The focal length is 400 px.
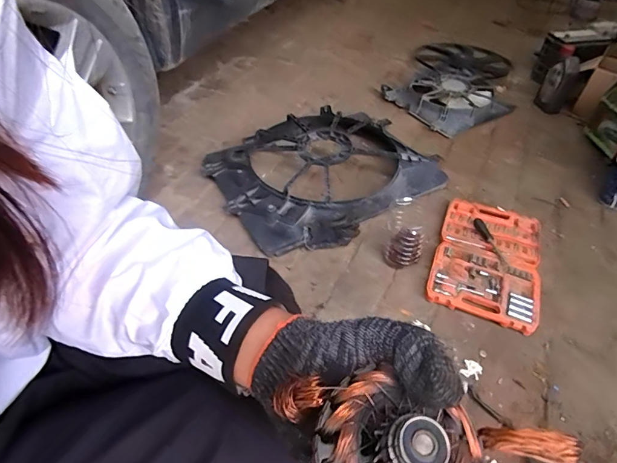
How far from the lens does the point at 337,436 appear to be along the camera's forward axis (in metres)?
0.19

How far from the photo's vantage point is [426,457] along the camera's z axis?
0.527 ft

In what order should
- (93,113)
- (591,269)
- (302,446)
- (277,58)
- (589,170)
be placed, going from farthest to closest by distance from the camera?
1. (277,58)
2. (589,170)
3. (591,269)
4. (93,113)
5. (302,446)

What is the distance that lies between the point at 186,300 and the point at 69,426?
161 millimetres

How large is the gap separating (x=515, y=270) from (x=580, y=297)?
0.17 meters

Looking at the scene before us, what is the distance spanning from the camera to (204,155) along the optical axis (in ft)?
4.44

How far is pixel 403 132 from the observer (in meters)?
1.47

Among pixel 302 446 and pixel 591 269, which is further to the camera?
pixel 591 269

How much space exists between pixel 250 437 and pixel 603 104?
1596 millimetres

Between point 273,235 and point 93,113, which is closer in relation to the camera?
point 93,113

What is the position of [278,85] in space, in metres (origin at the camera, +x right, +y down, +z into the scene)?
(-0.136, -0.668, 1.813)

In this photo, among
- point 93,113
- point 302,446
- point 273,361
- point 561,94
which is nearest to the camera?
point 302,446

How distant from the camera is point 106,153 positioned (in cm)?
29.7

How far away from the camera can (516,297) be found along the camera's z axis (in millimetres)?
903

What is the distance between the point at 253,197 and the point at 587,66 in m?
1.38

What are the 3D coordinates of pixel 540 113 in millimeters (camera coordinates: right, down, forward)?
(928, -472, 1569)

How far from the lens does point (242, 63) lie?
1.93 m

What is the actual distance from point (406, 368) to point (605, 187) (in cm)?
130.8

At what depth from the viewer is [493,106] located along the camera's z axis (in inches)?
60.78

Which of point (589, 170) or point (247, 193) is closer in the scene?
point (247, 193)

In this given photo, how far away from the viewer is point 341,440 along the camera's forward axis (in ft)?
0.60

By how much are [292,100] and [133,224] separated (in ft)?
4.75

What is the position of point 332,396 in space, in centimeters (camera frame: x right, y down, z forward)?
(1.2, 8.2, 19.7)
